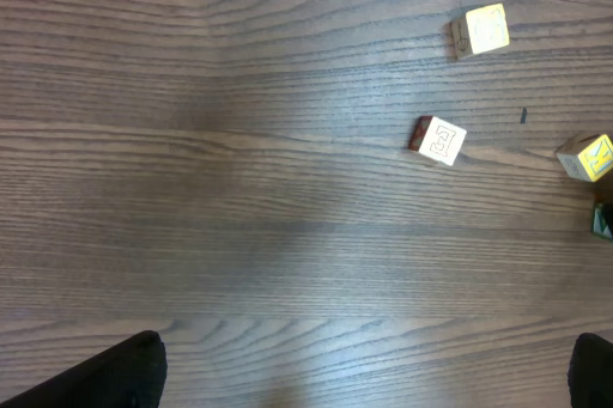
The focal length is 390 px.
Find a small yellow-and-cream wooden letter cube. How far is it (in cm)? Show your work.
Location: (481, 34)
Opposite edges: (454, 37), (505, 23)
Span in the image = √((505 − 454)² + (37 − 23)²) = 53 px
Physical span ≈ 3.7 cm
Depth = focal length × physical span / span in the image = 390 × 3.7 / 53 = 27.2 cm
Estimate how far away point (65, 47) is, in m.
0.275
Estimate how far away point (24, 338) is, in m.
0.321
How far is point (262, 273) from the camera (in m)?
0.337
